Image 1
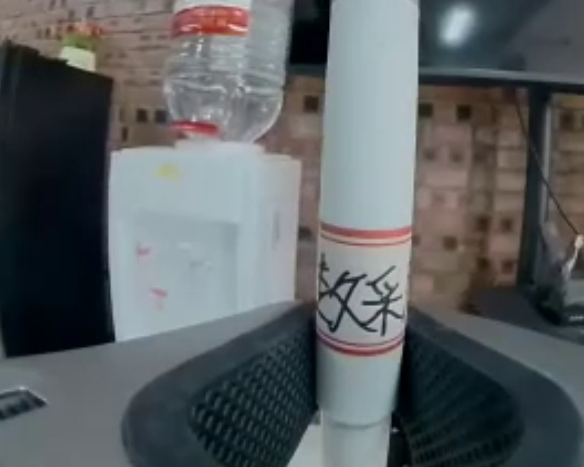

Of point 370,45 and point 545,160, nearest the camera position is point 370,45.
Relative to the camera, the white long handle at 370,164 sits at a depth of 8 centimeters.
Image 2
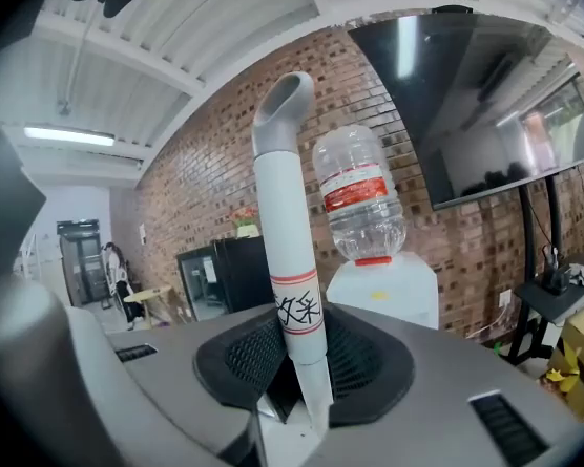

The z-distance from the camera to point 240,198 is 109 centimeters.
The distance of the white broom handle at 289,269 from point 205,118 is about 179 centimeters.
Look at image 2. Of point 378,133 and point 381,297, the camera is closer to point 381,297.
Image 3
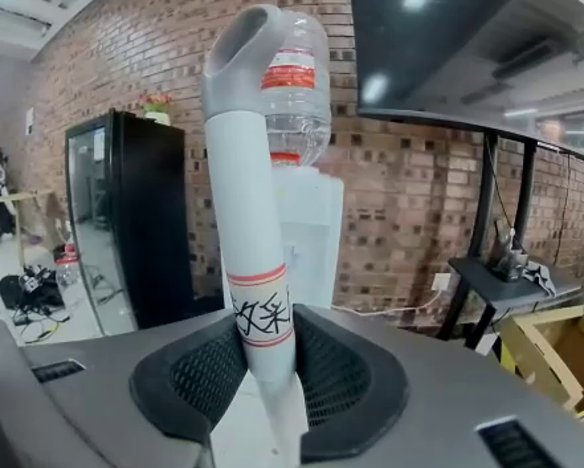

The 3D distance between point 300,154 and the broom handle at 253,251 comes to 46 centimeters.
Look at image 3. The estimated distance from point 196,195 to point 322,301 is 78 centimeters.
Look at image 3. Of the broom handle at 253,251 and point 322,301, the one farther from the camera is point 322,301.
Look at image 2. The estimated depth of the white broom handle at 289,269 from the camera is 8 centimeters.
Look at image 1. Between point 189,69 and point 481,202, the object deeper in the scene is point 481,202.
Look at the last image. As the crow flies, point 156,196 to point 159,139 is 24 centimeters.
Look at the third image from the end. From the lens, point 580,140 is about 70 centimeters away.
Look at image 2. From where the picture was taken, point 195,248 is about 142 centimeters away.
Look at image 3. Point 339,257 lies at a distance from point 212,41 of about 124 centimeters.
